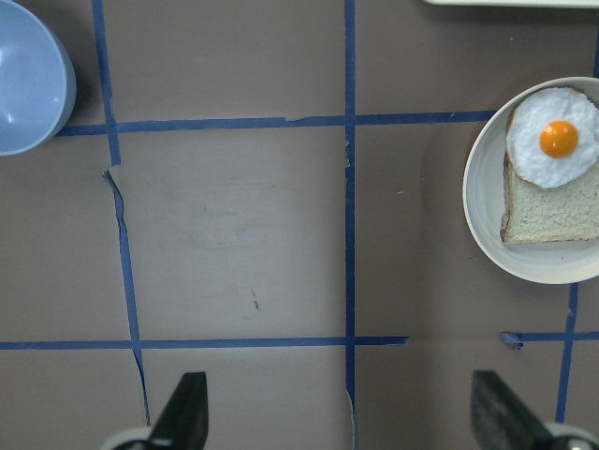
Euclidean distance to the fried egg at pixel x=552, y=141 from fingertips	0.35 m
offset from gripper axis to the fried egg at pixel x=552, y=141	right: 0.22 m, up: 0.11 m
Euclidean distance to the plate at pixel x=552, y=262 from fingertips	0.39 m
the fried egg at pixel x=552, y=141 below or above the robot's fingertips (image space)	above
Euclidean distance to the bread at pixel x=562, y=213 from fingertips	0.37 m
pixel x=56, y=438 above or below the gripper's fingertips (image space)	below
